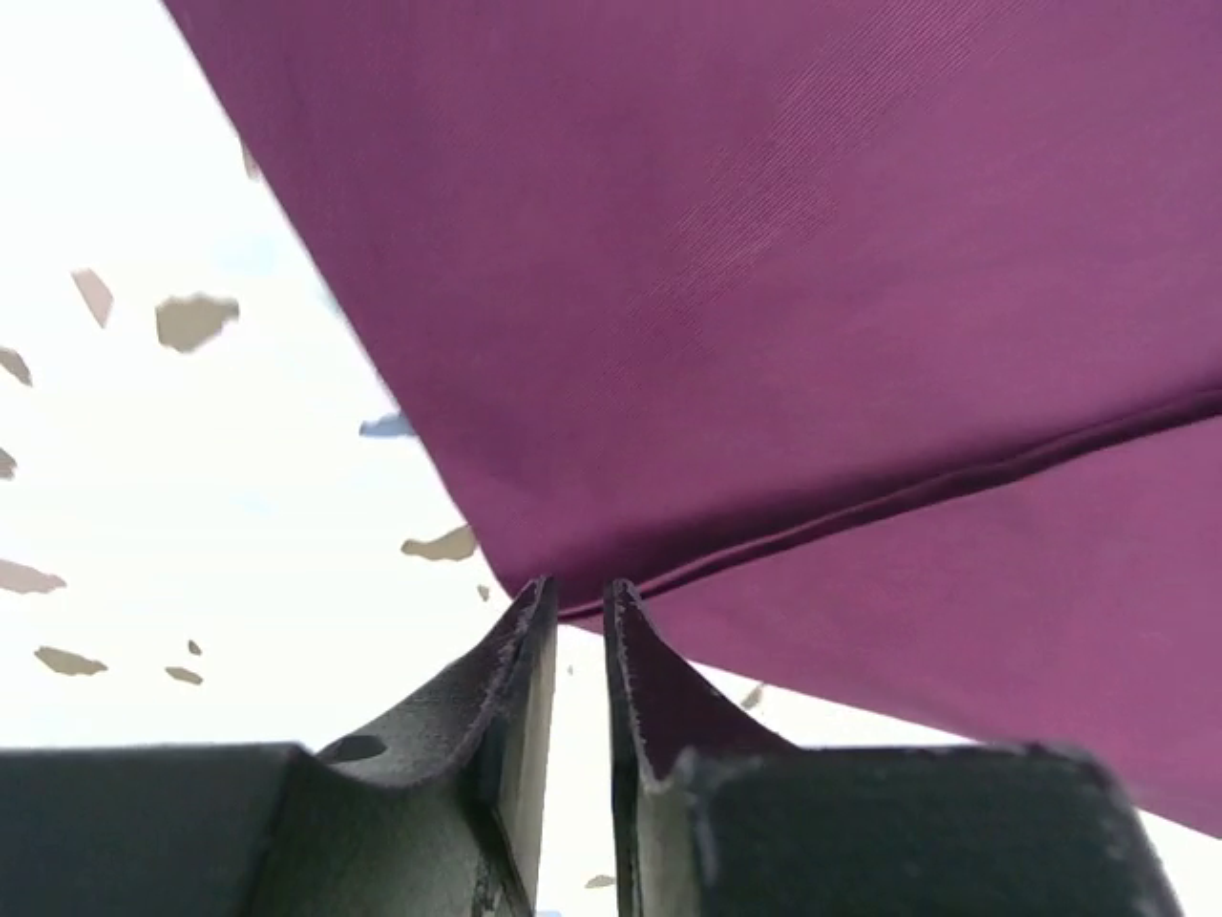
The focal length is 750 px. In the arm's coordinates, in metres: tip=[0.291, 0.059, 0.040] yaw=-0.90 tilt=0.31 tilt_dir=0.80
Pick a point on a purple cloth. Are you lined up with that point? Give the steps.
Purple cloth: at (697, 276)
Where the gripper would land: (591, 507)
Offset right in the image ≈ 0.021 m
Offset up in the image ≈ 0.054 m
Image right, in the arm's axes = (cos(yaw), sin(yaw)) = (cos(-0.90), sin(-0.90)) = (0.622, -0.783)
Image up, in the arm's axes = (-sin(yaw), cos(yaw)) = (0.783, 0.622)
Move = offset right × image right + offset up × image up = 0.021 × (0.622, -0.783) + 0.054 × (0.783, 0.622) = (0.055, 0.017) m
Goal = tip + move = (0.291, 0.059) + (0.055, 0.017) = (0.346, 0.076) m
Distance to move = √(0.055² + 0.017²) = 0.058 m
Lined up (within 0.02 m)? 0.058 ≥ 0.02, so no
